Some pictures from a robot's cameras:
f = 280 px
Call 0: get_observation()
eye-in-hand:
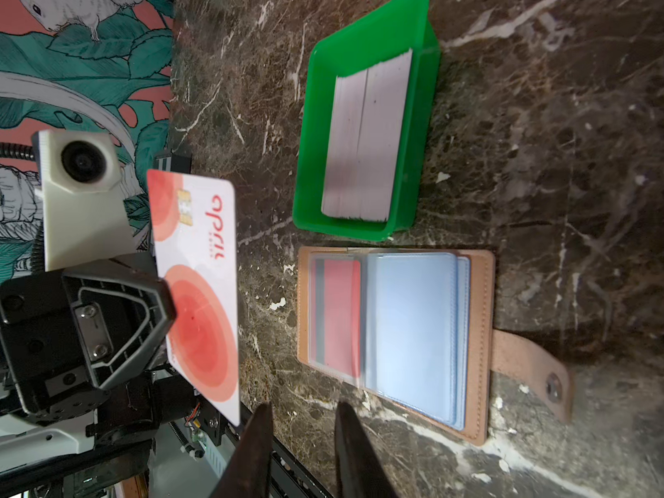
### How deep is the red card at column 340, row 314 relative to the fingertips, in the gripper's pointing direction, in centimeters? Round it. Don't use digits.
Twelve centimetres.

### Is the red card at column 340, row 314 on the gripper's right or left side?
Right.

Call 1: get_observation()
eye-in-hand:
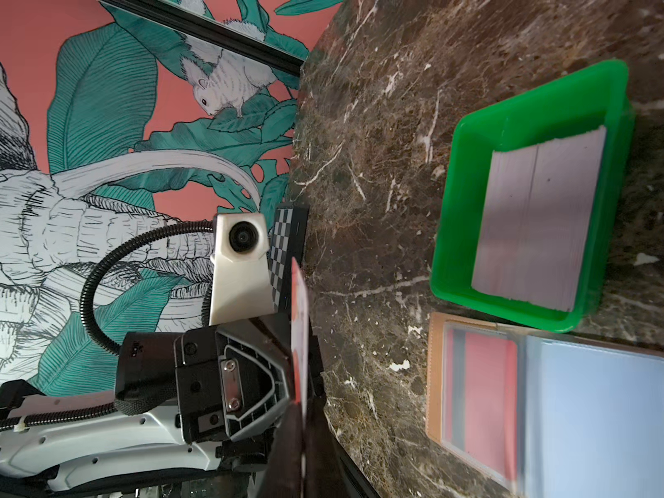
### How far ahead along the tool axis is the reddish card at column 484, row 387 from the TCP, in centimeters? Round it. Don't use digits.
Eight centimetres.

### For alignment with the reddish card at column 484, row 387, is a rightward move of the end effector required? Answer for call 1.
Yes.

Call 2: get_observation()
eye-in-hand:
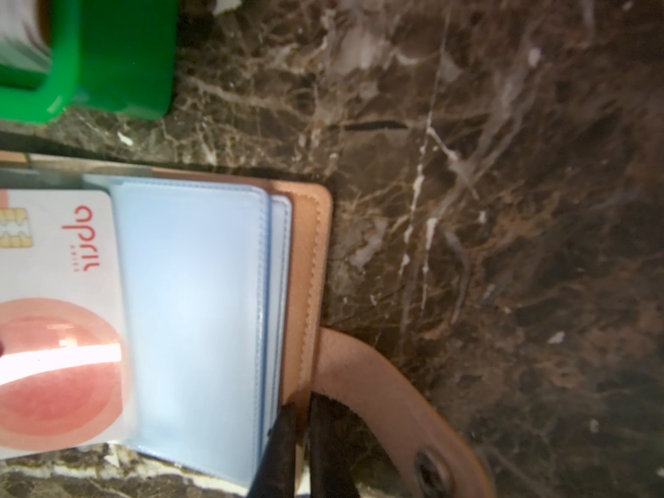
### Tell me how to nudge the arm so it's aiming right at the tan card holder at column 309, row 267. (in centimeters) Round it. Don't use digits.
Zero centimetres to the right, five centimetres up.

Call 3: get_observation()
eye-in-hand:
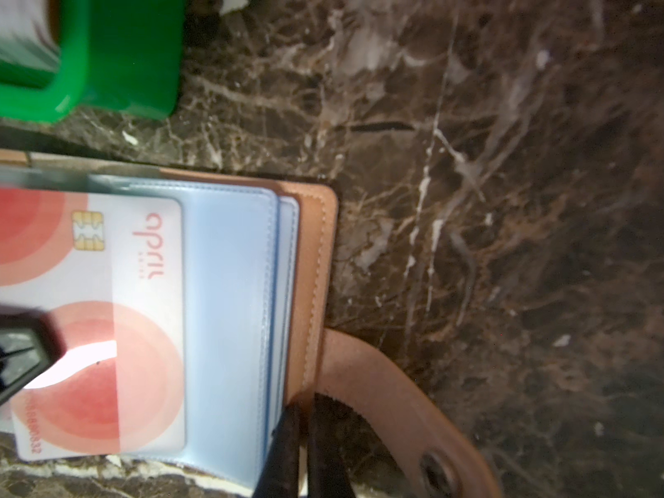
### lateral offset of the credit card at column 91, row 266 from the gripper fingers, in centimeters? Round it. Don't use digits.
Six centimetres to the left.

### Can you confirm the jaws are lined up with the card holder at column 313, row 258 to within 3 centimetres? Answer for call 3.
No.

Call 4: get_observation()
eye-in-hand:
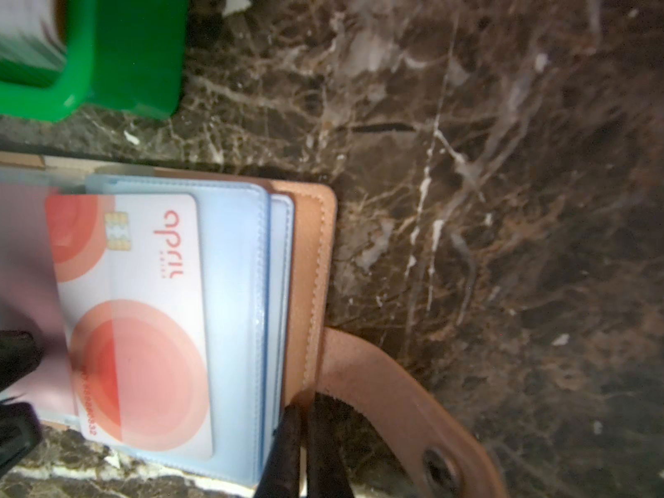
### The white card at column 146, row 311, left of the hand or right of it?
Left.

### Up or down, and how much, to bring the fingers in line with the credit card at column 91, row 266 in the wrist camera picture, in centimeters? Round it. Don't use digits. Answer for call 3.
Five centimetres up.

